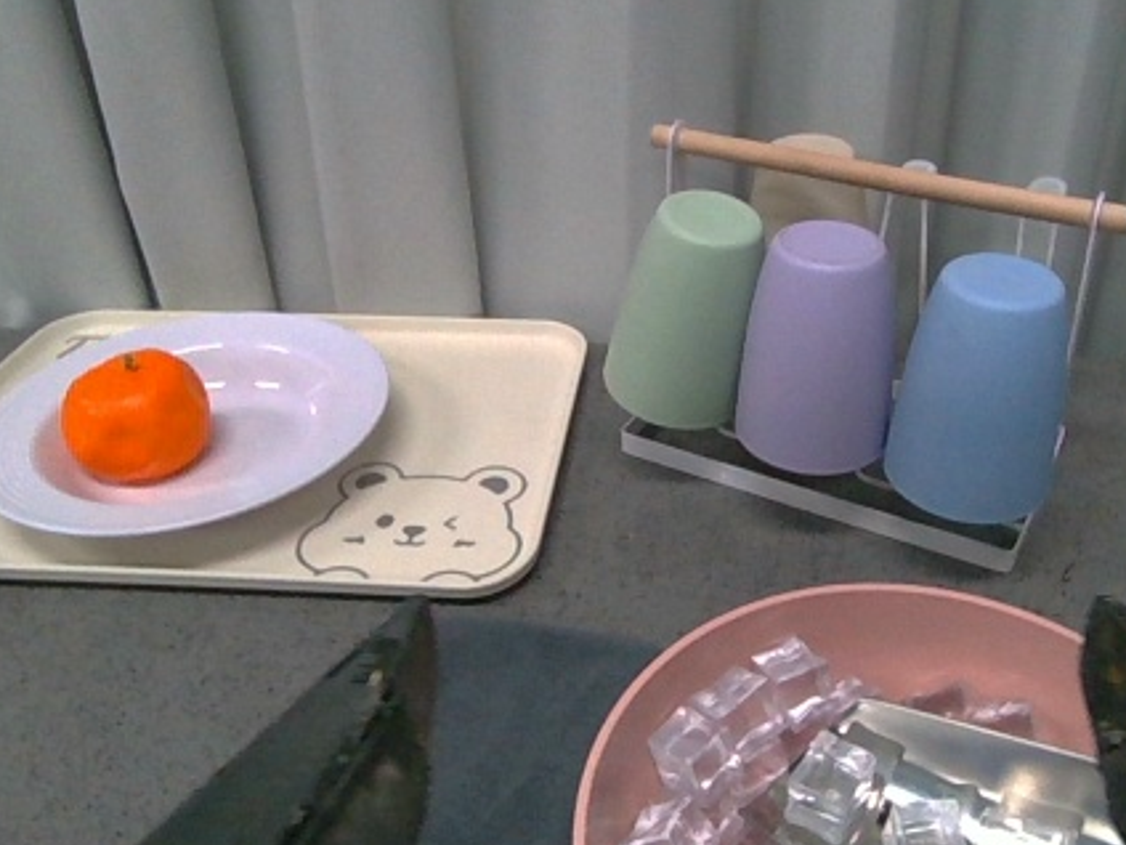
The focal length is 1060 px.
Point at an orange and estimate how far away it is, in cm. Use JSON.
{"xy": [134, 418], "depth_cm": 56.3}
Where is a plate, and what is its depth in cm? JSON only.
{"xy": [298, 386], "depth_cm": 67.7}
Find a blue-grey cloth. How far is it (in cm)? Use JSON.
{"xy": [529, 692], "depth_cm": 44.8}
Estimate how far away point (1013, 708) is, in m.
0.363
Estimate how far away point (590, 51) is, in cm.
63.3
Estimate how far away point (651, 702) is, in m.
0.347
